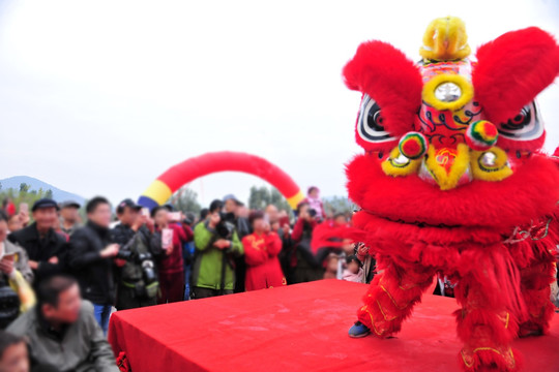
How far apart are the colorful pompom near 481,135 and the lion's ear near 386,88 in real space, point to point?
~1.2 feet.
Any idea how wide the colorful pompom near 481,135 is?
~0.3 feet.
